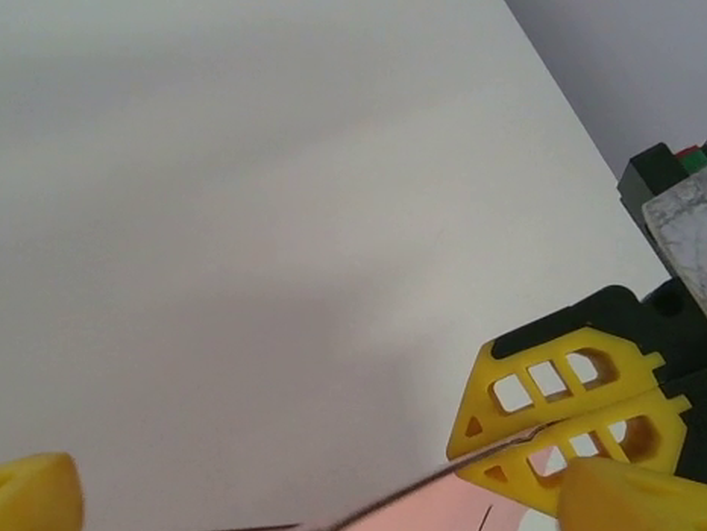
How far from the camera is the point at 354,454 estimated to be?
358 millimetres

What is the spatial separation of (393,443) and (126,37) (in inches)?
12.46

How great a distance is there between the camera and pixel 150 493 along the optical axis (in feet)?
0.945

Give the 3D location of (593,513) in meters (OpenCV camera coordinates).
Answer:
(0.034, 0.035, 0.086)

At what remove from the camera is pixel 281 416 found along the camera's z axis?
34.2cm

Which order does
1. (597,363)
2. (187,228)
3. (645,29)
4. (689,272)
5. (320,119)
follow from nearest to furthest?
1. (689,272)
2. (597,363)
3. (187,228)
4. (320,119)
5. (645,29)

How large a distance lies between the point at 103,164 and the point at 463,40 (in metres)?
0.401

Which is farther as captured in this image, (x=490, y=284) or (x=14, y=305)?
(x=490, y=284)

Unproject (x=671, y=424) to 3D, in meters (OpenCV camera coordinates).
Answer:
(0.078, 0.039, 0.150)

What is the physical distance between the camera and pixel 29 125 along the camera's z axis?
12.82 inches

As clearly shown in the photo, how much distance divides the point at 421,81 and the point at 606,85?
0.254 metres

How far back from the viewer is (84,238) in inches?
12.56

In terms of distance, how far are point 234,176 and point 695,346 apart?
299 mm

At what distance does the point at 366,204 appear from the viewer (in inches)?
17.46

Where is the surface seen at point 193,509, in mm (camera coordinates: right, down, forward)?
(-81, 123, 297)

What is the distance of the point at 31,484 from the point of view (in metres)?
0.078

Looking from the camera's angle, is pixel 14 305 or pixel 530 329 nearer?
pixel 530 329

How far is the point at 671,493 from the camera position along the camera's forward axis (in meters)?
0.079

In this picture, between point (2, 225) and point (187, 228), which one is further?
point (187, 228)

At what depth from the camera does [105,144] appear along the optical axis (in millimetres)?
347

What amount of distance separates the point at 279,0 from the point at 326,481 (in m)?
0.368

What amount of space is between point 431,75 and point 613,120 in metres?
0.248

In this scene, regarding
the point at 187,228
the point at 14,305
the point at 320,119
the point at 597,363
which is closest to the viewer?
the point at 597,363
